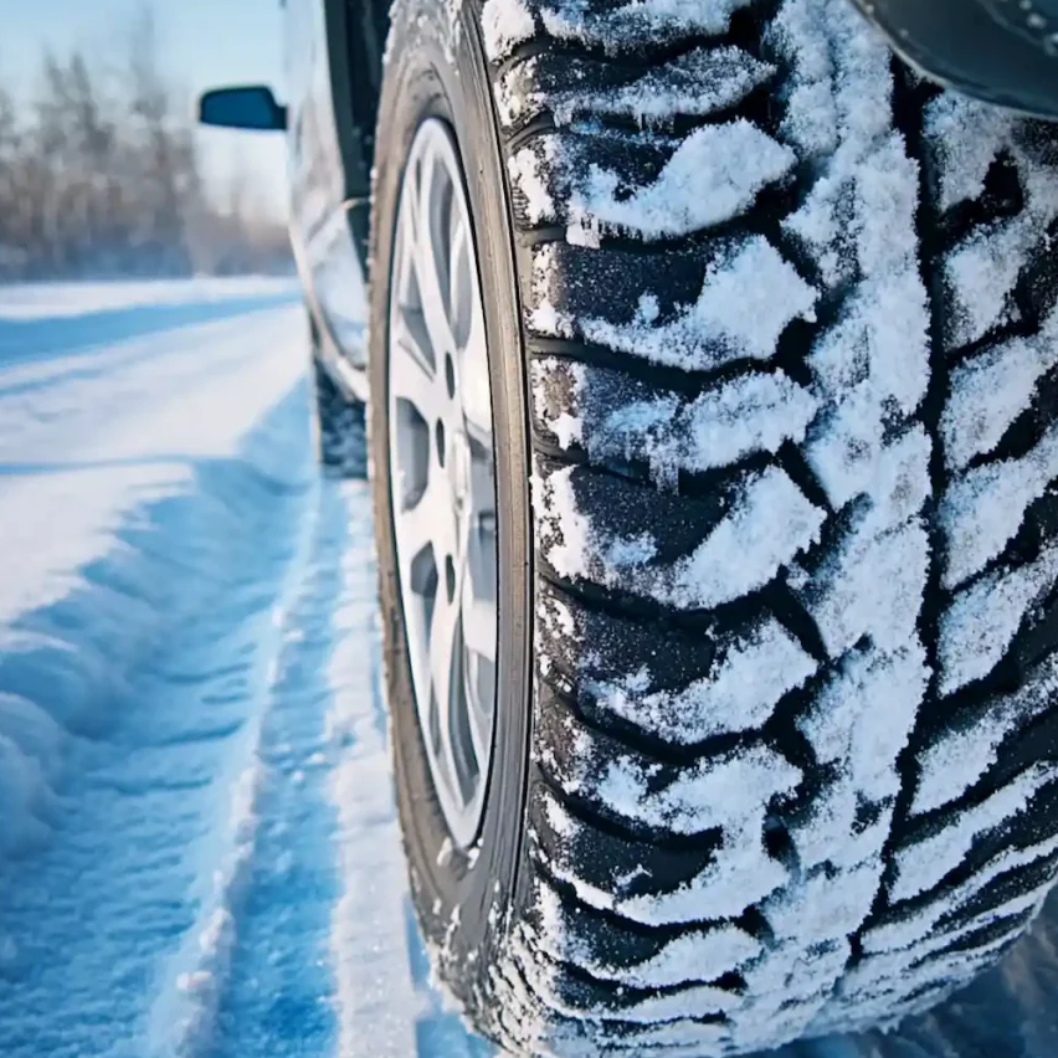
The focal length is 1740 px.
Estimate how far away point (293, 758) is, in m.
1.453
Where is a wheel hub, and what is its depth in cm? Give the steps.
Location: (443, 474)
Opposite edges: (429, 119), (463, 846)
Size in the image = √((463 - 429)² + (846 - 119)²) = 728 px
Real size ≈ 46.1 cm
Distance = focal length × real size / size in the image = 1740 × 46.1 / 728 = 110.2 cm
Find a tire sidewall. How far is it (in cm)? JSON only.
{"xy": [468, 107], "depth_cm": 91.7}
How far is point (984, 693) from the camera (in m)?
0.831
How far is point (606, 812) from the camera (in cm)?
83.2
